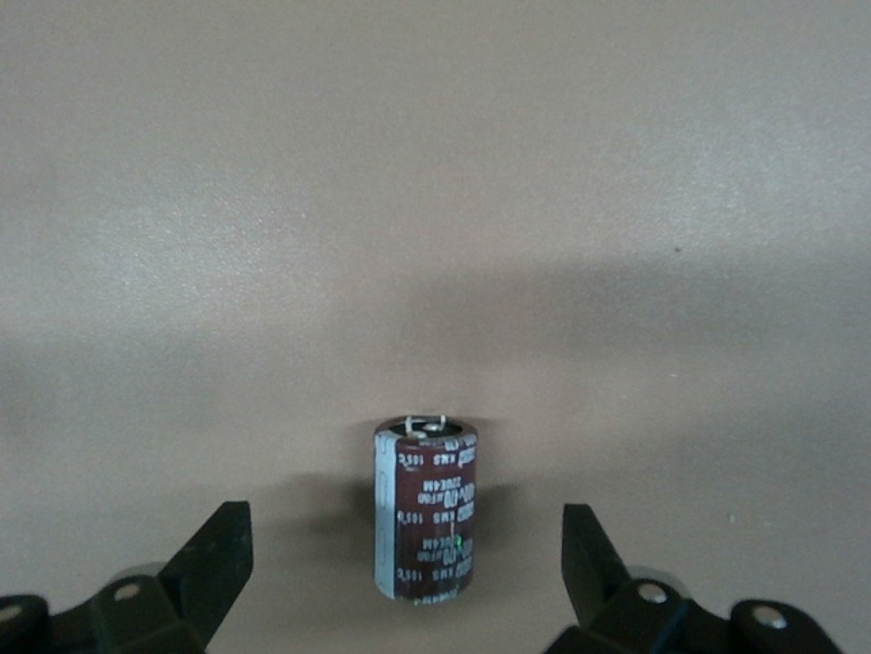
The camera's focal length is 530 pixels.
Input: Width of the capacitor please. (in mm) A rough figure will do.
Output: 27 millimeters
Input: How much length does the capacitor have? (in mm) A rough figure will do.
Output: 52 millimeters
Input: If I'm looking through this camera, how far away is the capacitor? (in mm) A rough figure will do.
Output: 141 millimeters
